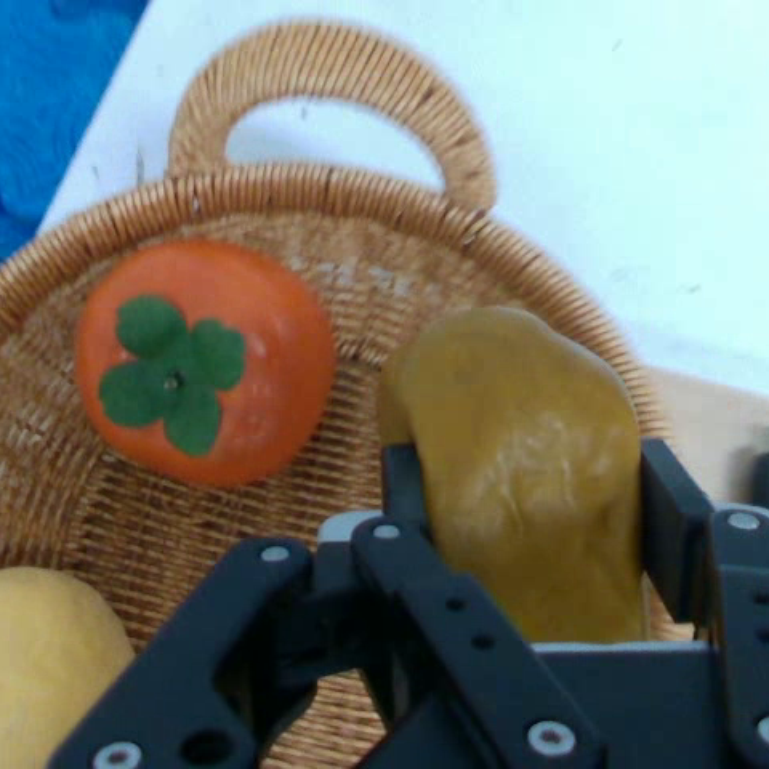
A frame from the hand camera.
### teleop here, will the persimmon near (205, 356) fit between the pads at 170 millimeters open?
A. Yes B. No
A. Yes

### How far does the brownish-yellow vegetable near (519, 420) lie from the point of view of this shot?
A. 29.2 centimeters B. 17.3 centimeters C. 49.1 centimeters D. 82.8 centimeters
B. 17.3 centimeters

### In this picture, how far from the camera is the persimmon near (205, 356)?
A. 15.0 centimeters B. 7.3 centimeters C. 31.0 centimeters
C. 31.0 centimeters

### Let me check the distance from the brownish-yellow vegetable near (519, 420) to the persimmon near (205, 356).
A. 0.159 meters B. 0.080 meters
A. 0.159 meters

